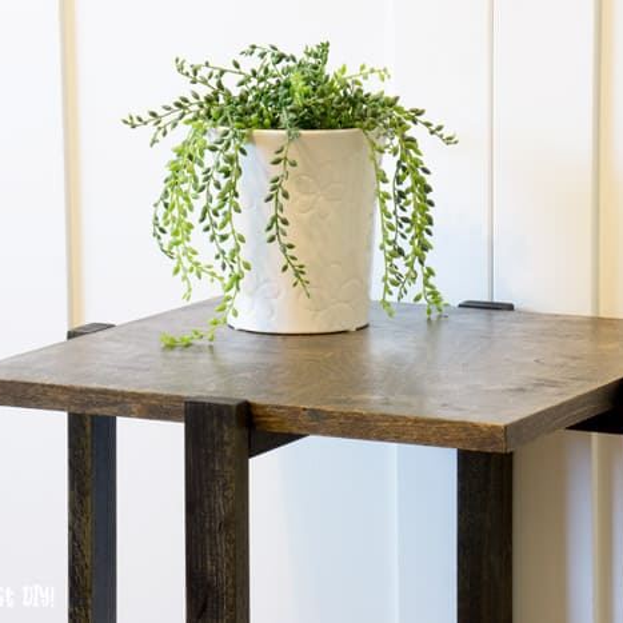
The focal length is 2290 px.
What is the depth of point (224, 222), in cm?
167.2
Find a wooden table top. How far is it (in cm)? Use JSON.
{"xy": [363, 371], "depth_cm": 159.1}
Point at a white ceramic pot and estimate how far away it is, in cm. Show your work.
Pixel: (314, 234)
Edges: (300, 332), (319, 130)
Size in the image = √((319 − 300)² + (332 − 130)²) = 203 px
Actual size ≈ 15.3 cm
Distance = focal length × actual size / size in the image = 2290 × 15.3 / 203 = 172.6 cm
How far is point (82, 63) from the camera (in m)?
2.016
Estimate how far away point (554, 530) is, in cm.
185.9
